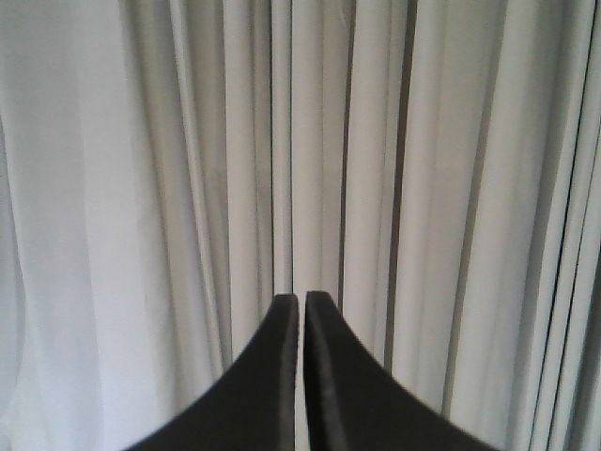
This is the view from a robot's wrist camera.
[request] Distance to the surface at (491,125) exceeds distance to the surface at (173,433) by how much, in cm? Leave out the unit.
[reply] 78.5
[request] Please report the distance between the lens and the surface at (47,429). Give it in cm. Leave out the unit.
[reply] 93.0
[request] How far does the surface at (302,90) sit from the surface at (41,171), in cm? Leave out the unit.
[reply] 50.0
[request] Work out how far the surface at (317,85) is from the camera's viewpoint. Give it in cm. Leave out the unit.
[reply] 85.1
[request] How far away does the surface at (41,171) sit from the point where this was shot, in cm? Leave out the unit.
[reply] 86.2
[request] If I drew a straight line from the surface at (491,125) to the surface at (173,433), how long would it be, in cm? Leave out the unit.
[reply] 88.3
